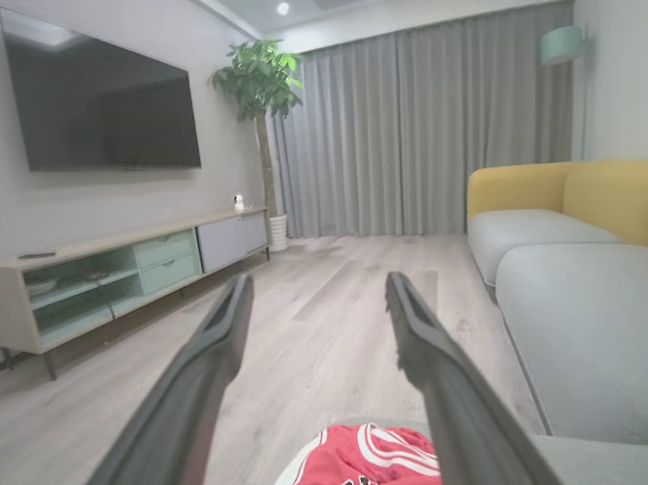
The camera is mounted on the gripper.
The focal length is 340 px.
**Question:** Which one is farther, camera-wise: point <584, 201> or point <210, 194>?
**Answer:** Point <210, 194>

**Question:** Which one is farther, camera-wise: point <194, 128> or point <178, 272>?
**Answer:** Point <194, 128>

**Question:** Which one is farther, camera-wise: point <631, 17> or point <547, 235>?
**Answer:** Point <631, 17>

